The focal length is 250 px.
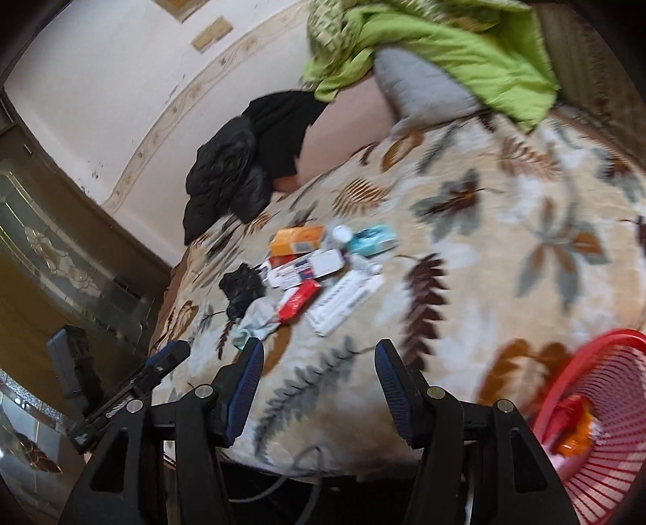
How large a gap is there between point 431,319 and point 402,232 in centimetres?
15.7

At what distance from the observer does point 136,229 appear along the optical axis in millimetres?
1111

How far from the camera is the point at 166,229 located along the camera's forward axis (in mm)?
1188

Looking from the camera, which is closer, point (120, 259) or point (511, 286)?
point (511, 286)

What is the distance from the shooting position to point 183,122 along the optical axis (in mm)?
805

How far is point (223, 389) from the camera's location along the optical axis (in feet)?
0.26

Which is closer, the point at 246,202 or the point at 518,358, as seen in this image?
the point at 518,358

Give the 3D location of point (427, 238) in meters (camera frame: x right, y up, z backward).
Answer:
(0.156, 0.058, -0.328)

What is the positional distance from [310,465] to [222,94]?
1174 mm

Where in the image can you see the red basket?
(605, 424)

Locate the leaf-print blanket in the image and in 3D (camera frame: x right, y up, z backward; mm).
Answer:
(504,250), at (225, 34, -236)

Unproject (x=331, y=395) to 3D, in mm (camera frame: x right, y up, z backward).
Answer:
(16, -140, -273)

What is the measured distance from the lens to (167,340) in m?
0.63

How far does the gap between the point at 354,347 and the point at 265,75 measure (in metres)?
1.01

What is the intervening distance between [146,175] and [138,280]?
554mm

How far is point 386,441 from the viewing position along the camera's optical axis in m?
0.22

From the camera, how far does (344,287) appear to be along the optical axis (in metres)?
0.35

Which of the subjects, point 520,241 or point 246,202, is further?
point 246,202

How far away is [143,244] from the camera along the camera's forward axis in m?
1.15
